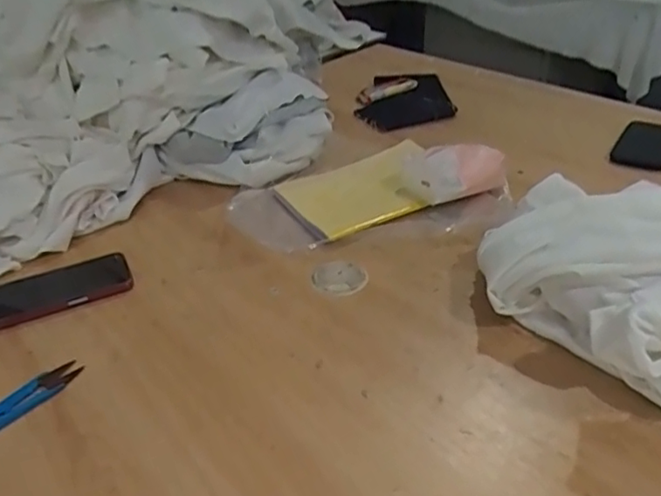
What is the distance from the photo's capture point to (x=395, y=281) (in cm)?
68.0

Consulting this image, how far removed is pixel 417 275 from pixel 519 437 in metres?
0.227

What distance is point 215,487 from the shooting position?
47.7 centimetres

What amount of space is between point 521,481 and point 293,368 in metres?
0.223

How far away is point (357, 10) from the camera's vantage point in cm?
210.6

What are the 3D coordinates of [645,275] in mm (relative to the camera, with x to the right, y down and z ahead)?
(286, 25, 550)

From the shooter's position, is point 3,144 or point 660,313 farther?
point 3,144

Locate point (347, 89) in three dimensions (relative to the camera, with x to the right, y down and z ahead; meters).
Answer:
(0.031, -0.296, 1.112)

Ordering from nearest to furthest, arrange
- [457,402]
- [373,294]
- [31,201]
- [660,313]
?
[660,313] < [457,402] < [373,294] < [31,201]

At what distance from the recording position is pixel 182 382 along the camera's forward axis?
575mm

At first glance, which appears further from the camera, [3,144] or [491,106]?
[491,106]

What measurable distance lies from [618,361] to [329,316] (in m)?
0.287

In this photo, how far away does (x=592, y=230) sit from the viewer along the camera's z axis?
1.990ft

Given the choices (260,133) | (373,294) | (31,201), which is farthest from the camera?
(260,133)

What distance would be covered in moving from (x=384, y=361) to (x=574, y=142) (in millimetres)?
542

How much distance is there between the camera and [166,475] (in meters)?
0.488

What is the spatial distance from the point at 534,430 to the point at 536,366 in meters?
0.078

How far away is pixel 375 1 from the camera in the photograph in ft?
6.690

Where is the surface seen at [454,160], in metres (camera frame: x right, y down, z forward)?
(0.160, -0.114, 0.774)

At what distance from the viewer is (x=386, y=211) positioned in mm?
795

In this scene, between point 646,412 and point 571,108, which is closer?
point 646,412

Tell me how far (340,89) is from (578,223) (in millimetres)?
618

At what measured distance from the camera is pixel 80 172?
796 mm
